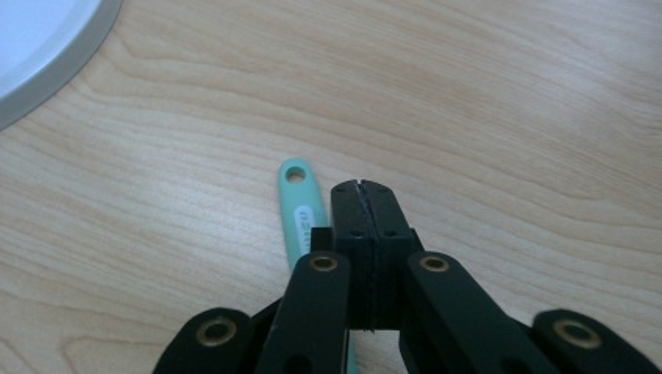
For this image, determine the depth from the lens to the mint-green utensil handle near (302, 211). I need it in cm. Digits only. 12.7
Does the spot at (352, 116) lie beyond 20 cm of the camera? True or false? false
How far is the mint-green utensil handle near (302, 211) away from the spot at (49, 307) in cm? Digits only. 9.5
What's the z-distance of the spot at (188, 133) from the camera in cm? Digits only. 14.8
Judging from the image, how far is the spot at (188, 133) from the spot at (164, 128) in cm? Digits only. 1.1
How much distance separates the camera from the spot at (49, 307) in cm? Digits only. 11.8
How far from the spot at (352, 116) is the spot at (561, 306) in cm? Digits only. 11.2
